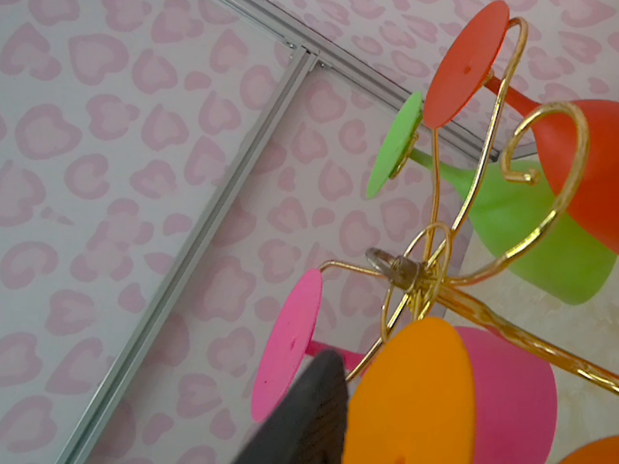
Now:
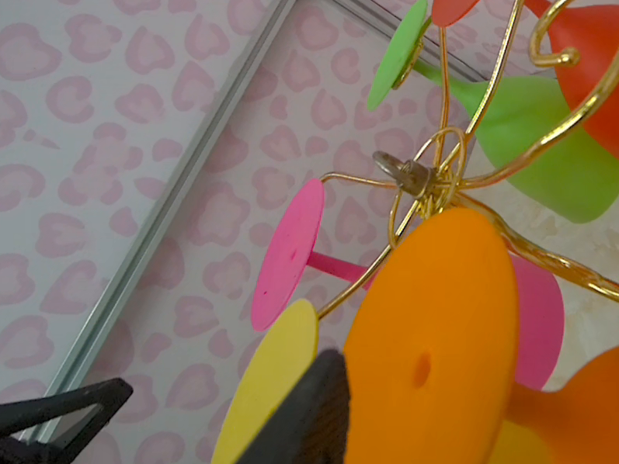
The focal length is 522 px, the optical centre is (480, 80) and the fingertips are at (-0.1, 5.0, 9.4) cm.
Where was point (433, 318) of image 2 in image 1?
[409, 422]
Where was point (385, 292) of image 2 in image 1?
[369, 394]
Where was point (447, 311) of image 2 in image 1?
[419, 419]
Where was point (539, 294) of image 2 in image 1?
[528, 383]
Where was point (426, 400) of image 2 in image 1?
out of view
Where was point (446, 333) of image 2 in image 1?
[420, 437]
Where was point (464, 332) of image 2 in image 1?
[434, 438]
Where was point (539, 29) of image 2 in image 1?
[510, 144]
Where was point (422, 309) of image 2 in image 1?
[400, 413]
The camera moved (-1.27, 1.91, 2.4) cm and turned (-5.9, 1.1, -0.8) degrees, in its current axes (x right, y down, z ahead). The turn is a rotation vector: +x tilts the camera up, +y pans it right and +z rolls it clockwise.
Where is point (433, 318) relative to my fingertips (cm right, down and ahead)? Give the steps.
In image 1: (409, 422)
Lens distortion: small
With the camera's turn undone = (409, 422) rotated by (5.9, -1.1, 0.8) degrees = (399, 350)
Shift in x = 399 - 433 = -34 px
Pixels from centre = 399 - 480 = -81 px
Depth = (focal length · move right - pixels from centre · move ahead) / shift = (522 · (-1.27) - (-81) · 2.4) / (-34) = (-662.94 - (-194.4)) / (-34) = -468.54 / (-34) = 13.8 cm
Right of the camera ≈ -1.2 cm
Down from the camera ≈ 5.9 cm
Offset = (right, down, depth) - fingertips = (-1.2, 5.9, 13.8) - (-0.1, 5.0, 9.4) = (-1.1, 0.9, 4.4) cm
Between the fingers? no
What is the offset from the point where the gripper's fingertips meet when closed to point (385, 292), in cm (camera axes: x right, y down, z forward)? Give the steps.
In image 1: (369, 394)
Lens distortion: small, but non-square pixels can throw off triangulation
Depth ≈ 15.8 cm
Right of the camera ≈ -2.9 cm
Down from the camera ≈ 6.0 cm
Offset = (right, down, depth) - fingertips = (-2.9, 6.0, 15.8) - (-0.1, 5.0, 9.4) = (-2.8, 1.0, 6.4) cm
Between the fingers? no
